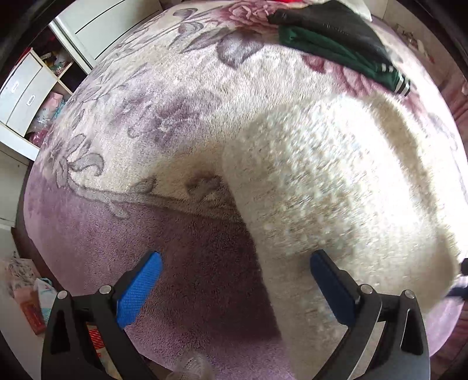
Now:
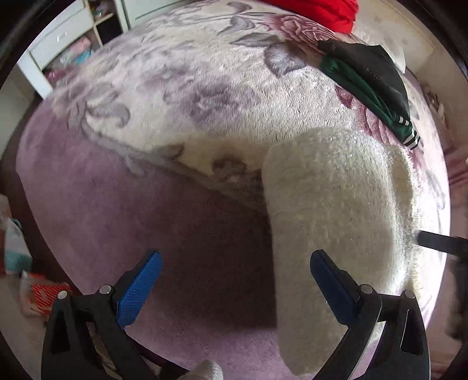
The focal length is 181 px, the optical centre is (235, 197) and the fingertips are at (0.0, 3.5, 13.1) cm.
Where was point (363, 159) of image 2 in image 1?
[336, 124]
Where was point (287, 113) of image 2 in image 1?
[254, 103]
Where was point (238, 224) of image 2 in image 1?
[225, 242]
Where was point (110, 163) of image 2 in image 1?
[98, 212]
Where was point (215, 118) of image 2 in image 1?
[179, 136]
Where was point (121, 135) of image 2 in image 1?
[100, 182]
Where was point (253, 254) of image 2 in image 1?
[248, 269]
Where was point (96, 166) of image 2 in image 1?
[88, 218]
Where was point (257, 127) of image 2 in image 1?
[224, 130]
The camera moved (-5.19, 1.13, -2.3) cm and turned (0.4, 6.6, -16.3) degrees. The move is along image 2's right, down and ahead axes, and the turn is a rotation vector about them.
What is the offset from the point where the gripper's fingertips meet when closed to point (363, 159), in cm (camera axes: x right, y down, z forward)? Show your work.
Match in image 1: (336, 124)
Lens distortion: too large to triangulate
Depth ≈ 16.7 cm
Right of the camera ≈ 14.8 cm
Down from the camera ≈ -4.5 cm
From the fingertips = (right, down, depth) − fingertips = (14.8, -4.5, 16.7) − (0.0, 3.5, 13.1) = (14.8, -8.0, 3.6) cm
Between the fingers? no
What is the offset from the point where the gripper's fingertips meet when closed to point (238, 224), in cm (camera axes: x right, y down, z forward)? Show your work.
Match in image 1: (225, 242)
Lens distortion: small
With the camera's turn undone = (225, 242) rotated by (-0.4, -6.6, 16.3) degrees = (191, 236)
Parallax in x = 191 − 238 = -47 px
Pixels from centre = 191 − 235 = -44 px
Depth = (focal length × move right − pixels from centre × move ahead) ÷ parallax = (181 × (-5.19) − (-44) × (-2.3)) ÷ (-47) = (-939.39 − 101.2) ÷ (-47) = -1040.59 ÷ (-47) = 22.1 cm
Right of the camera = (x − centre x) × depth ÷ focal length = (238 − 235) × 22.1 ÷ 181 = 0.4 cm
Down from the camera = (y − centre y) × depth ÷ focal length = (224 − 197) × 22.1 ÷ 181 = 3.3 cm
From the fingertips = (right, down, depth) − fingertips = (0.4, 3.3, 22.1) − (0.0, 3.5, 13.1) = (0.4, -0.2, 9.0) cm
Between the fingers? no
